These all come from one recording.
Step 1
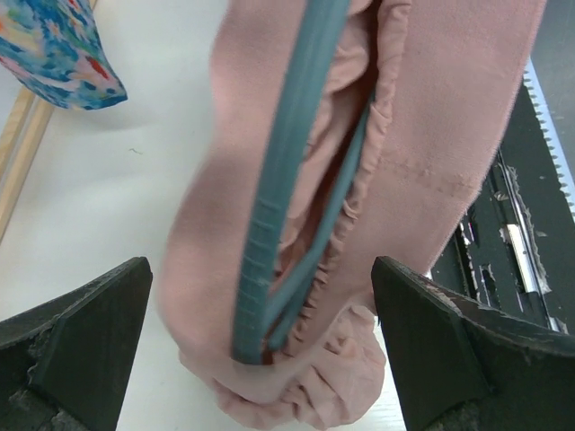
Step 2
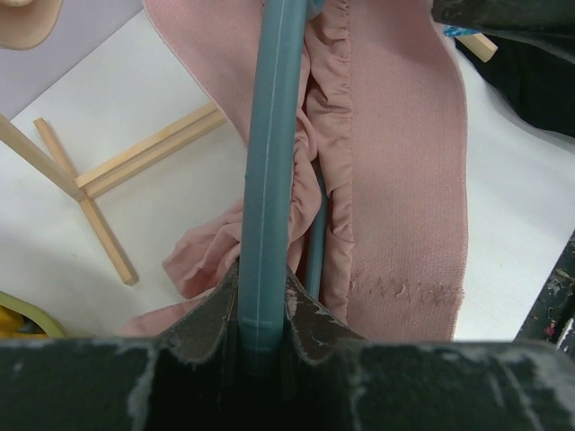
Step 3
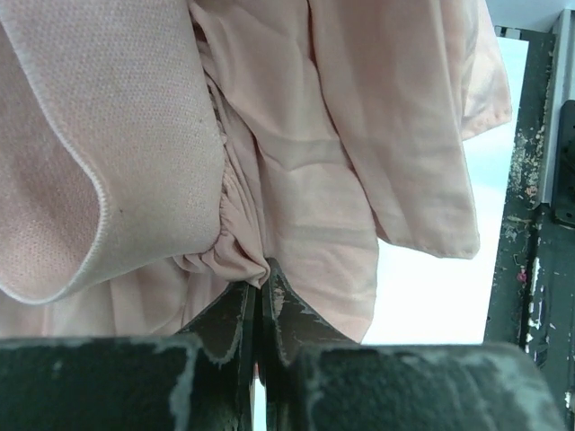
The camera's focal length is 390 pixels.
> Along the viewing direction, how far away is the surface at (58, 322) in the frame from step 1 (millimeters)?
82 millimetres or so.
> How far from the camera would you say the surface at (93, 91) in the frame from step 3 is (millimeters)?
The depth is 91 millimetres.
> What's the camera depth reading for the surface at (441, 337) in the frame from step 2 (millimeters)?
It's about 147 millimetres away.
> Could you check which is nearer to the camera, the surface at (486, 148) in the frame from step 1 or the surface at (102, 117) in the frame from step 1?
It's the surface at (486, 148) in the frame from step 1.
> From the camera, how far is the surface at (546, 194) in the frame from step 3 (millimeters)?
493 millimetres from the camera.
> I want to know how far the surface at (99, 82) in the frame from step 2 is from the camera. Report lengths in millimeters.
Estimated at 556 millimetres.
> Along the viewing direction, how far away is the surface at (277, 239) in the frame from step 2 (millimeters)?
Close to 86 millimetres.
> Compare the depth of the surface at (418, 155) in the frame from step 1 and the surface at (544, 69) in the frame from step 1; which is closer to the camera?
I'd say the surface at (418, 155) in the frame from step 1.
